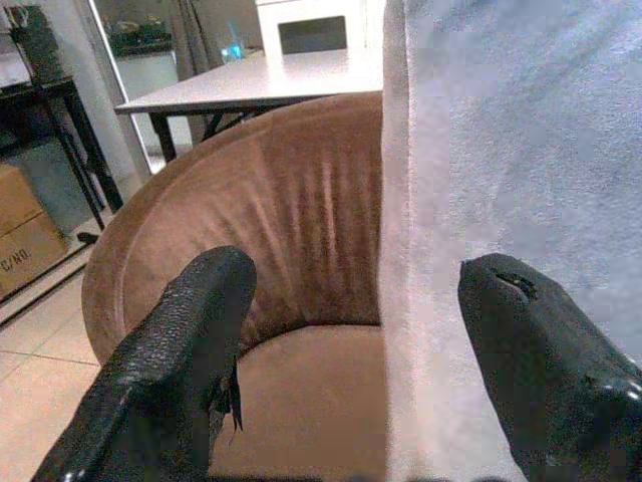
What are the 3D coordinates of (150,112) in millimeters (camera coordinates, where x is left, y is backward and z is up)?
(388, -901, 285)

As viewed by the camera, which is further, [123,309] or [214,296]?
[123,309]

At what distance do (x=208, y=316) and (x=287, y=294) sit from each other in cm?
65.0

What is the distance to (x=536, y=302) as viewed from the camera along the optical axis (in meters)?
0.07

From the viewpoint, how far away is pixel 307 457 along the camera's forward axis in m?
0.51

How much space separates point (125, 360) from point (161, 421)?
10mm

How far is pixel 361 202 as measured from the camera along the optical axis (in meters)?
0.66

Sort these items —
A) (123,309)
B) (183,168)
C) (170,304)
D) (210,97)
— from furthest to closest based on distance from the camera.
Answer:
1. (210,97)
2. (183,168)
3. (123,309)
4. (170,304)

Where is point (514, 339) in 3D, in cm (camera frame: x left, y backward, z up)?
(-3.5, -7.7, -1.8)

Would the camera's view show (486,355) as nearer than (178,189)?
Yes

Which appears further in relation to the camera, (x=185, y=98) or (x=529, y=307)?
(x=185, y=98)

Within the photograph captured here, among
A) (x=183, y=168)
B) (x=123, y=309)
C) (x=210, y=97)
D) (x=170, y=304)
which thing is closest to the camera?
(x=170, y=304)

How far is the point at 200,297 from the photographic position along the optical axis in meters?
0.07

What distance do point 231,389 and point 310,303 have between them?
64.7 centimetres

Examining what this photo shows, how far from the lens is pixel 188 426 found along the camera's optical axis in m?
0.07

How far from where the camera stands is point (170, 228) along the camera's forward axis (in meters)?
0.61

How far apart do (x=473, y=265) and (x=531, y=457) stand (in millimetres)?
40

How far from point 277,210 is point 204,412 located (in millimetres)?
617

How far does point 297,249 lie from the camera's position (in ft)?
2.26

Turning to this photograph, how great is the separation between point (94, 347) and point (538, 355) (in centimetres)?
63.8

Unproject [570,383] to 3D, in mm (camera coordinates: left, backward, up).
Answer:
(-37, -63, -22)

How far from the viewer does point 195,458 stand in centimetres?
6.8

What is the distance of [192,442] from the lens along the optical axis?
0.220 ft
